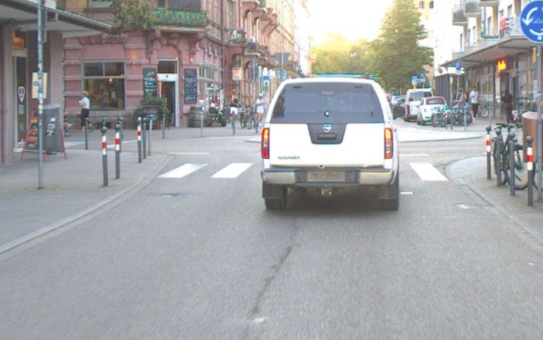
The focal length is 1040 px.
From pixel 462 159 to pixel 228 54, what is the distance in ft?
132

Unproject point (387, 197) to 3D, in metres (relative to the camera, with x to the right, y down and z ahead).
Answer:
(1.54, 0.35, 13.77)

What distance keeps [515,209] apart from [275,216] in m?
3.26

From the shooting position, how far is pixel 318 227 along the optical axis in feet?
40.9

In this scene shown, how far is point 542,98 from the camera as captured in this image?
49.9 m

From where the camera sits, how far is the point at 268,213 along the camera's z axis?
13709 millimetres

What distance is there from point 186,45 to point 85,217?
1475 inches

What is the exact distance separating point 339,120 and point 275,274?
4.50m

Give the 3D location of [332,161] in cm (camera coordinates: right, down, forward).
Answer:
(78, -11, 1328)

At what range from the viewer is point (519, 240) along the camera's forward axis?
1099 cm

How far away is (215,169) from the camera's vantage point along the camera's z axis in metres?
21.3

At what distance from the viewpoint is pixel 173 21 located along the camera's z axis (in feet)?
160

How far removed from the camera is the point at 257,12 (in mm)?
79689

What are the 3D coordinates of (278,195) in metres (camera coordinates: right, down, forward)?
(0.09, 0.32, 14.05)

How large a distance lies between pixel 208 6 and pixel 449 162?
3473 cm

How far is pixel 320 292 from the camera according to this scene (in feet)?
27.0

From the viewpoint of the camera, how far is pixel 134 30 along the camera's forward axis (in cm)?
4888
